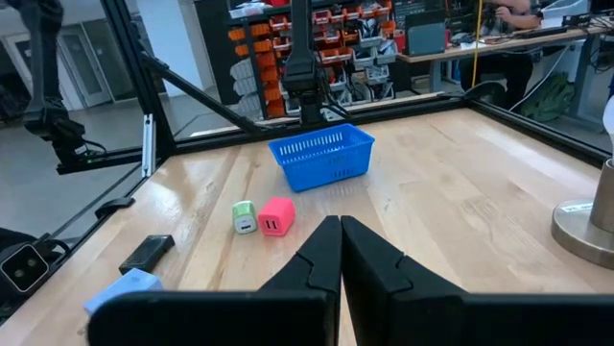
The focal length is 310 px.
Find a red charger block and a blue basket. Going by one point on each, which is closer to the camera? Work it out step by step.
Red charger block: pixel (275, 216), depth: about 37.5 cm
Blue basket: pixel (322, 157), depth: about 46.3 cm
Compare the depths: 37.5 < 46.3
Closer: red charger block
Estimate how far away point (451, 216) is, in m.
0.37
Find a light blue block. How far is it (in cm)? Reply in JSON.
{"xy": [137, 280], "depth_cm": 31.3}
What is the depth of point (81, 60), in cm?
448.1
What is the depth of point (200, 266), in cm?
36.0
